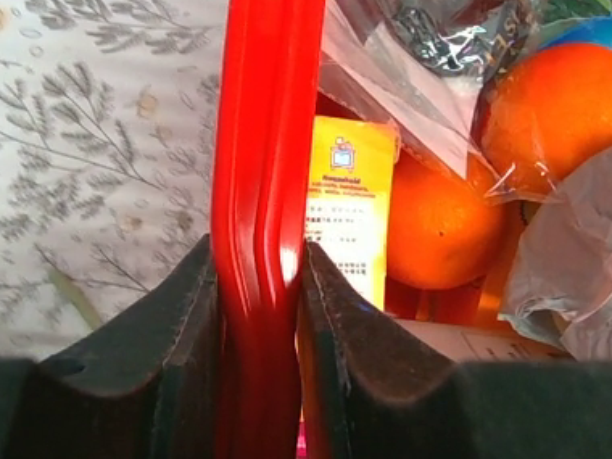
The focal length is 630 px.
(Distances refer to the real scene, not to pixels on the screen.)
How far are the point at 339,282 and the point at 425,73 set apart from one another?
0.175m

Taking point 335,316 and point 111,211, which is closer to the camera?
point 335,316

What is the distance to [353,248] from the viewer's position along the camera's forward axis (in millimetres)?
237

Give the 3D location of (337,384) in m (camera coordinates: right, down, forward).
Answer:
(0.003, 0.016, 0.067)

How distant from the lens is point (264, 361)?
0.381 feet

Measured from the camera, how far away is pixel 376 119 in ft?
0.839

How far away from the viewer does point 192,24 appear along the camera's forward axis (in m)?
0.357

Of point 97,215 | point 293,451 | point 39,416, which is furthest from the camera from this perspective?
point 97,215

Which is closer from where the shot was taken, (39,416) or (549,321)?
(39,416)

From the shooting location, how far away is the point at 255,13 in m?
0.119

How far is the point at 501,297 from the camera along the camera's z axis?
26.4cm

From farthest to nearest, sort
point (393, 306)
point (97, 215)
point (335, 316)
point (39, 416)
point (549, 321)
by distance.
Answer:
point (97, 215)
point (393, 306)
point (549, 321)
point (335, 316)
point (39, 416)

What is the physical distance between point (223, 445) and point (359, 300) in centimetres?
3.7

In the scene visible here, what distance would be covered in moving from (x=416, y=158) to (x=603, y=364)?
9.37 inches

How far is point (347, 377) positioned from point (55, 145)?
31.1 cm

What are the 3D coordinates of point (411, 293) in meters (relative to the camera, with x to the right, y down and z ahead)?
(0.049, 0.030, 0.304)

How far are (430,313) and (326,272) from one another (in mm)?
196

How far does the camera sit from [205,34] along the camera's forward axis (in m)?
0.357

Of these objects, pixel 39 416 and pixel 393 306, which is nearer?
pixel 39 416

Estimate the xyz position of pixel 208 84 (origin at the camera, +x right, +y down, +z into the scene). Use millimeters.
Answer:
(-56, -83, 356)

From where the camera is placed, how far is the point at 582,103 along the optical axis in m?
0.261

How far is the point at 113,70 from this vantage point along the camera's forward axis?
0.348 meters

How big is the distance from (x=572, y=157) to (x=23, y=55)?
11.31 inches
